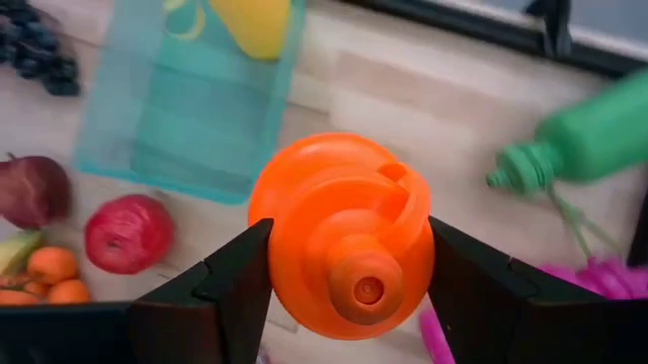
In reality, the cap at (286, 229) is 45 mm wide.
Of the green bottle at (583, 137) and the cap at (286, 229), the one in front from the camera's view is the cap.
